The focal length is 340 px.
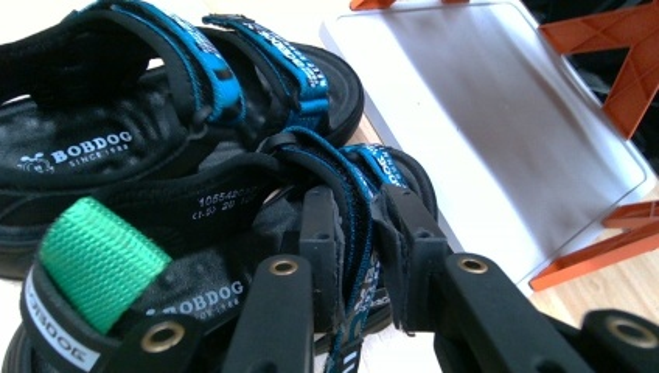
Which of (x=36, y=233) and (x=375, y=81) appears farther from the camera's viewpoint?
(x=375, y=81)

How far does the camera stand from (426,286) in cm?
7.7

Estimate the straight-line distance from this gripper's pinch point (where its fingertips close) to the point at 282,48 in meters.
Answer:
0.086

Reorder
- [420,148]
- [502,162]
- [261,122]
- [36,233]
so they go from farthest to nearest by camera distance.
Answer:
[502,162], [420,148], [261,122], [36,233]

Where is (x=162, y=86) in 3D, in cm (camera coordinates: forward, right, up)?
(15.1, -7.5, 4.5)

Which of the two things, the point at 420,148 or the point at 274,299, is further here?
the point at 420,148

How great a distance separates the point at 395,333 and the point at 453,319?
12.5cm

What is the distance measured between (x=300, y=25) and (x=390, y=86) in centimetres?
8.2

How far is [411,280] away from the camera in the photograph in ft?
0.254

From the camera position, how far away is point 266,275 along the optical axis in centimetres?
6.6

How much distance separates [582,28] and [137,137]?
39.8 cm

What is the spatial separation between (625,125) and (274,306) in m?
0.404

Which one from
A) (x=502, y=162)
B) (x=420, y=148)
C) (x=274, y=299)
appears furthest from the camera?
(x=502, y=162)

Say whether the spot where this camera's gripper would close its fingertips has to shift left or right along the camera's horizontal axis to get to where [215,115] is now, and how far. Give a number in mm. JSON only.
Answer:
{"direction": "left", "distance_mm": 47}

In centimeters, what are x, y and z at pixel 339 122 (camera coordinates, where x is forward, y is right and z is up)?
(18.2, 0.6, 3.5)

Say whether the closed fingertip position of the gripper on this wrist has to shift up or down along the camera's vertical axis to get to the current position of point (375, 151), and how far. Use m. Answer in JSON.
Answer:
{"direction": "up", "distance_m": 0.022}

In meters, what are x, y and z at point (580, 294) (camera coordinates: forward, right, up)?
(0.238, 0.179, -0.077)

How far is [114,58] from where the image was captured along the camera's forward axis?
123 millimetres

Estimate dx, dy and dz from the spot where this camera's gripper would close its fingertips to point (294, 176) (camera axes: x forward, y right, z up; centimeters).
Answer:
(0.9, -2.1, 1.0)

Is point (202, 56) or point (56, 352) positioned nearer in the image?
point (56, 352)

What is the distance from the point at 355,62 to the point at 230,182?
0.166 m

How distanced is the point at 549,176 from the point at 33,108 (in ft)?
1.039

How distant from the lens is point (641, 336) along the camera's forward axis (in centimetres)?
5.1

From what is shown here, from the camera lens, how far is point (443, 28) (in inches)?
11.72

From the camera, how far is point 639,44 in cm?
29.8

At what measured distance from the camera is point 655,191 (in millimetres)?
329

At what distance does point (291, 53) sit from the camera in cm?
15.5
